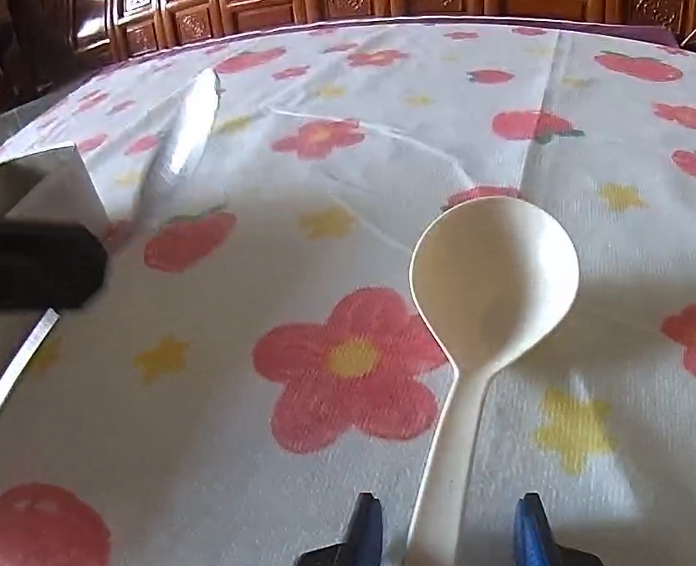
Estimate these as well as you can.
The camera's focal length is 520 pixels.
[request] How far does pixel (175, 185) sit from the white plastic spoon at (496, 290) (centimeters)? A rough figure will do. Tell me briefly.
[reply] About 22 cm.
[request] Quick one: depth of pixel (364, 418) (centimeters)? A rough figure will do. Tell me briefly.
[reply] The camera is 15 cm from pixel (364, 418).
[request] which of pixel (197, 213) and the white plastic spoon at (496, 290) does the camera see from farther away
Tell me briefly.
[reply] Pixel (197, 213) is farther.
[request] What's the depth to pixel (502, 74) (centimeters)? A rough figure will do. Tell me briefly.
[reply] The camera is 36 cm from pixel (502, 74).
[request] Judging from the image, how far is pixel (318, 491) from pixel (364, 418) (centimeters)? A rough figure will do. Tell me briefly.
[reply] approx 3 cm
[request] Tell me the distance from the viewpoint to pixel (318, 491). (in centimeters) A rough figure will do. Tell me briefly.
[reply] 13 cm.
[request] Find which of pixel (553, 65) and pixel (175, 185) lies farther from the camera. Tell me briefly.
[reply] It would be pixel (553, 65).
